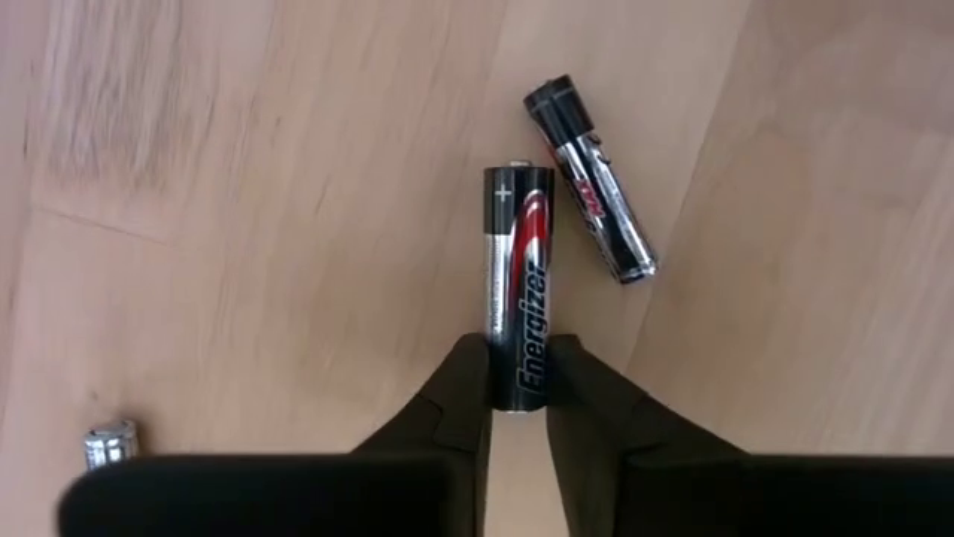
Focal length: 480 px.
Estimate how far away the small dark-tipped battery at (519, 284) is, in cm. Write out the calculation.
True size ≈ 4.4 cm
Edge pixels: (519, 161), (519, 410)
Size in pixels = 410 - 161 = 249 px
Distance = focal length * true size / size in pixels = 480 * 4.4 / 249 = 8.5 cm
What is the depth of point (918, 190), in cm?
8.4
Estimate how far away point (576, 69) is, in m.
0.08
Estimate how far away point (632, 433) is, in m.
0.06
